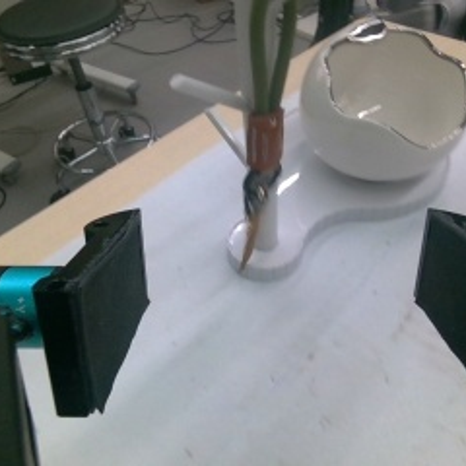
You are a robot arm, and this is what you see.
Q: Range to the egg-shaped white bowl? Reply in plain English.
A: Around 0.371 metres.
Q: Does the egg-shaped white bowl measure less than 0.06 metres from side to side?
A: No
